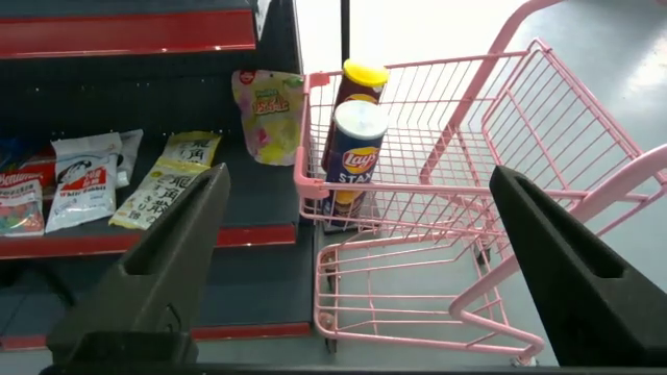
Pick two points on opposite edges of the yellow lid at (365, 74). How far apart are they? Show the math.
True size ≈ 6.6 cm
Opposite edges: (343, 69), (387, 79)
Size in pixels = √((387 − 343)² + (79 − 69)²) = 45 px
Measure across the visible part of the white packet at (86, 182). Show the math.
True size ≈ 12.2 cm
Opposite edges: (57, 180), (115, 185)
Size in pixels = √((115 − 57)² + (185 − 180)²) = 58 px
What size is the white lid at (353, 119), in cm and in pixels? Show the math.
True size ≈ 6.7 cm
Opposite edges: (335, 119), (388, 119)
Size in pixels = 388 − 335 = 53 px
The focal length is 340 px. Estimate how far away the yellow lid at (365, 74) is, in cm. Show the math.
Distance = focal length × true size ÷ size in pixels = 340 × 6.6 ÷ 45 = 49.9 cm
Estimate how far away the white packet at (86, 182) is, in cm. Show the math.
Distance = focal length × true size ÷ size in pixels = 340 × 12.2 ÷ 58 = 71.5 cm
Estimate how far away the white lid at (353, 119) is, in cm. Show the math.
Distance = focal length × true size ÷ size in pixels = 340 × 6.7 ÷ 53 = 43.0 cm
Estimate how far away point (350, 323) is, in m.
1.056
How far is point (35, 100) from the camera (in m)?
0.790
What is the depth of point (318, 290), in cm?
100.7
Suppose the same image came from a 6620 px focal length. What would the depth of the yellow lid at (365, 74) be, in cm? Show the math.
Distance = focal length × true size ÷ size in pixels = 6620 × 6.6 ÷ 45 = 970.9 cm
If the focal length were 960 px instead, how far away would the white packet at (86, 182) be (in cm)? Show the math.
Distance = focal length × true size ÷ size in pixels = 960 × 12.2 ÷ 58 = 201.9 cm
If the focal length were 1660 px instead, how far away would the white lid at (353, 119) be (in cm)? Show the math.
Distance = focal length × true size ÷ size in pixels = 1660 × 6.7 ÷ 53 = 209.8 cm
